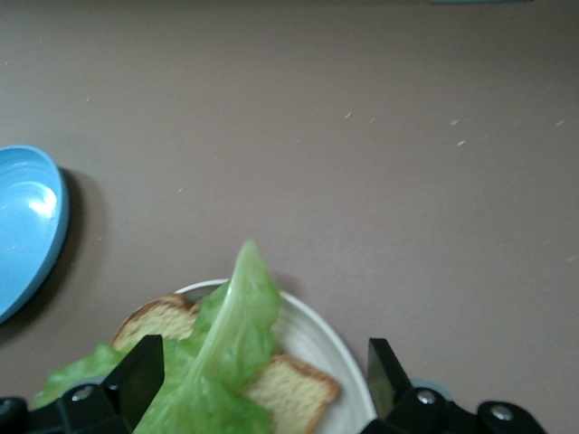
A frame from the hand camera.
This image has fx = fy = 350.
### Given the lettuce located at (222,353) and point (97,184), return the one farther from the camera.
Point (97,184).

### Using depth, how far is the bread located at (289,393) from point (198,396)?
5.4 centimetres.

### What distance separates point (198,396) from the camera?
18.1 centimetres.

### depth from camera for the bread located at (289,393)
20.4 centimetres.

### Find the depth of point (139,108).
37.6 centimetres.

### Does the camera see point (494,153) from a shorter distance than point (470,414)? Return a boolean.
False

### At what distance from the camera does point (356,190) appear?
26.9 centimetres.

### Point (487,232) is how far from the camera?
23.1 centimetres.

